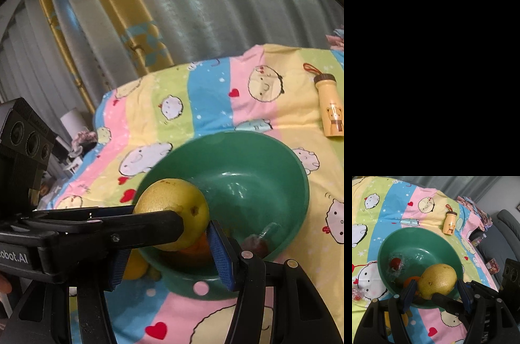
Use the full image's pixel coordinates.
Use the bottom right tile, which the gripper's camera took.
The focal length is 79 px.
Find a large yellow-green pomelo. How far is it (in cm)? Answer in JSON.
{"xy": [438, 278], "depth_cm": 10.3}
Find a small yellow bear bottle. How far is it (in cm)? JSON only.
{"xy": [449, 225], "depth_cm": 40.6}
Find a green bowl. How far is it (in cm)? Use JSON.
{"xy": [414, 230], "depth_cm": 21.0}
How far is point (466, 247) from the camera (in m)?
0.523
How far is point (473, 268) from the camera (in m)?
0.400
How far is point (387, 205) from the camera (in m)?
0.233
